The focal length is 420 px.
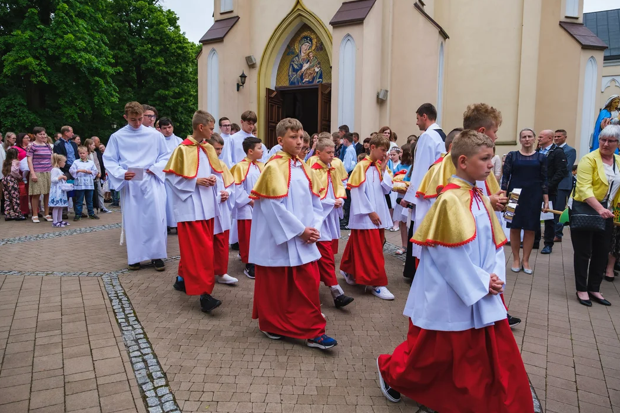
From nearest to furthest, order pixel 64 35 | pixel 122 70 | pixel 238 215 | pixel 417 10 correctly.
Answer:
pixel 238 215, pixel 417 10, pixel 64 35, pixel 122 70

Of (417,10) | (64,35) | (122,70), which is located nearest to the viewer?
(417,10)

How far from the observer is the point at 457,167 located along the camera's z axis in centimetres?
279

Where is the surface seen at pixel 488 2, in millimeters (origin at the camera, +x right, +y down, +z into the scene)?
(6013, -6853, 14158)

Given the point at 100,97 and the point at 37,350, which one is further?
the point at 100,97

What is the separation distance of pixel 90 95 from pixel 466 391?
24.0 metres

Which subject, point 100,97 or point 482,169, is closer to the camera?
point 482,169

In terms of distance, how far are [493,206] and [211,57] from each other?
530 inches

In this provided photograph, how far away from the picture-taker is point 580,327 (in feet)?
14.4

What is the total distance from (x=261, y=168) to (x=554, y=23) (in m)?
12.2

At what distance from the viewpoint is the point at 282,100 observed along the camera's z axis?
49.9 feet

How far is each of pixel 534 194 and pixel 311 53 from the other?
9970 millimetres

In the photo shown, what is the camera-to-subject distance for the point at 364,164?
207 inches

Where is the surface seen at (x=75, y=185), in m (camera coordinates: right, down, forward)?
(-5.86, -0.52, 10.57)

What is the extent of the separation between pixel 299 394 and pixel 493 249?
1664 millimetres

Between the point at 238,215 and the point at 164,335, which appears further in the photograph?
the point at 238,215

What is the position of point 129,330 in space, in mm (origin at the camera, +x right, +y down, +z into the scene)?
(-1723, 1187, 4029)

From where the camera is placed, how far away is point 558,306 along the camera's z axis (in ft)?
16.4

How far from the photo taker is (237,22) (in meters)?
14.4

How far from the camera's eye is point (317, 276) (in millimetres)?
3889

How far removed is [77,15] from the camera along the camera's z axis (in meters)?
21.5

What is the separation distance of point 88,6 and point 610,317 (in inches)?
993

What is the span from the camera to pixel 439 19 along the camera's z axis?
48.8ft
